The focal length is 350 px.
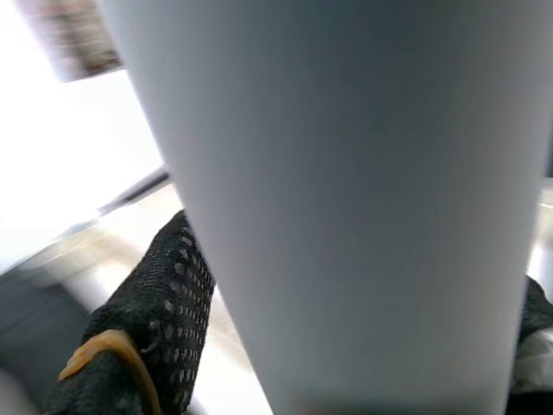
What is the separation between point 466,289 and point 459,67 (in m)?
0.032

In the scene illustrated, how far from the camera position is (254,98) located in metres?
0.038

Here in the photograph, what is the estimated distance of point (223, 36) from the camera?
0.035 m

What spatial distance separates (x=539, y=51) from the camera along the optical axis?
0.124 ft

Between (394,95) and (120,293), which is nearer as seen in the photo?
(394,95)

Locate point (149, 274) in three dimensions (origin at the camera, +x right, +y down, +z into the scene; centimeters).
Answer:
(-2.3, 1.3, 6.3)

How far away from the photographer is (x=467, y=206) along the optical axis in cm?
4.4

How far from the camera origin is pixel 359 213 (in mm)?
42

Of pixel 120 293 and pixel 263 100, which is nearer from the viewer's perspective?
pixel 263 100

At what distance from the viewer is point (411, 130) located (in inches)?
1.48

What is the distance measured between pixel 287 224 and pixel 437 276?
0.022m

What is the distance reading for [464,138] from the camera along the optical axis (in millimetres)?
39

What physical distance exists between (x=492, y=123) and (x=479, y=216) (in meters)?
0.012

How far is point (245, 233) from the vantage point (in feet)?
0.160

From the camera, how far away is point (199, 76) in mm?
39

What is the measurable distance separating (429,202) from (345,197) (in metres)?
0.010

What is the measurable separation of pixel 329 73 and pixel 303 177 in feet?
0.039

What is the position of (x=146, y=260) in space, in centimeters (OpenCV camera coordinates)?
(-2.5, 1.1, 6.7)

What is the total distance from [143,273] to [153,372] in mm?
17

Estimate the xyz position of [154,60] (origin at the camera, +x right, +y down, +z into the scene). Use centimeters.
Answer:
(-1.5, -1.7, 4.2)

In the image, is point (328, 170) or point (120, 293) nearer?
point (328, 170)
